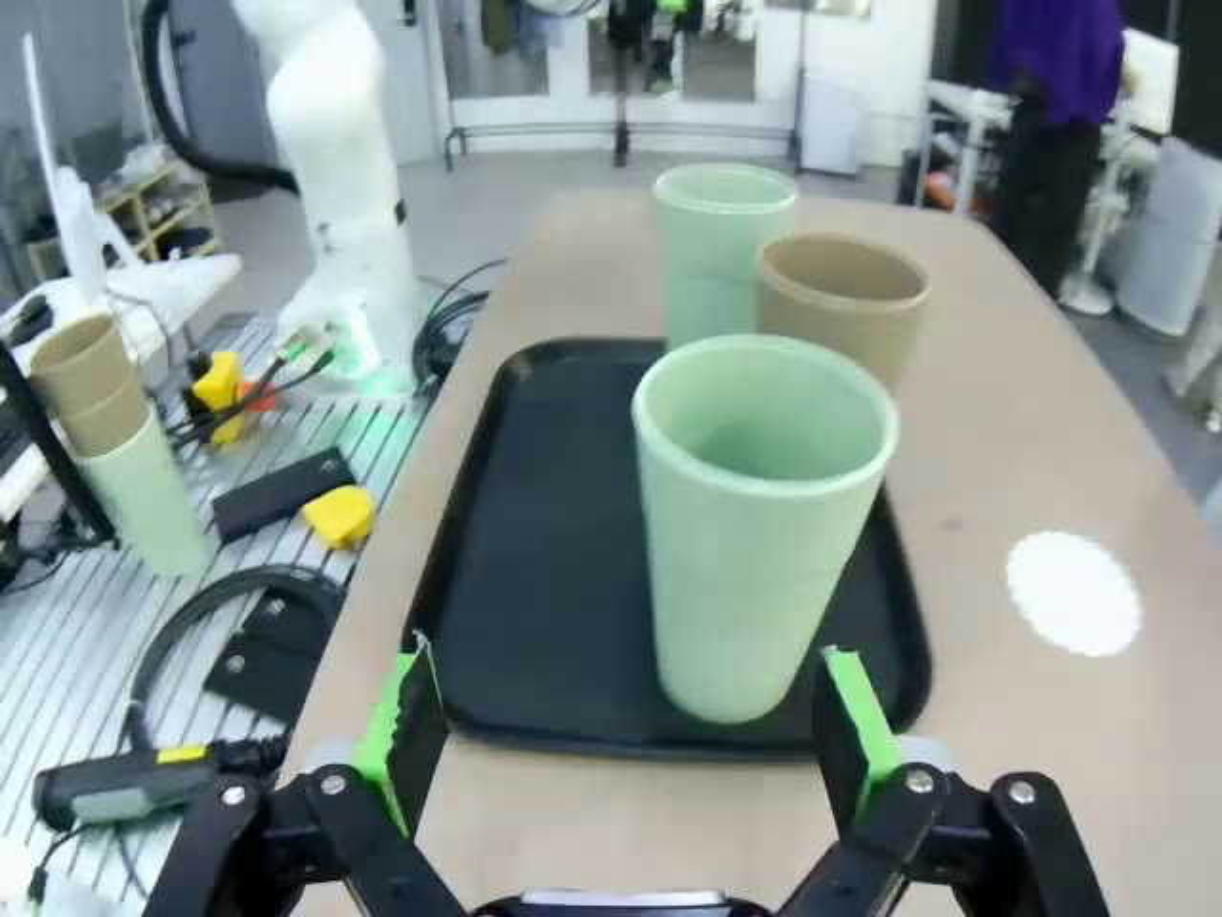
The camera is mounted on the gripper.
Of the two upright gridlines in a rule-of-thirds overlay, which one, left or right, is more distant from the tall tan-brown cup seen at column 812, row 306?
Left.

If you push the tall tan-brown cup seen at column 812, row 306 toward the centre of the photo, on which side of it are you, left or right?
Right.

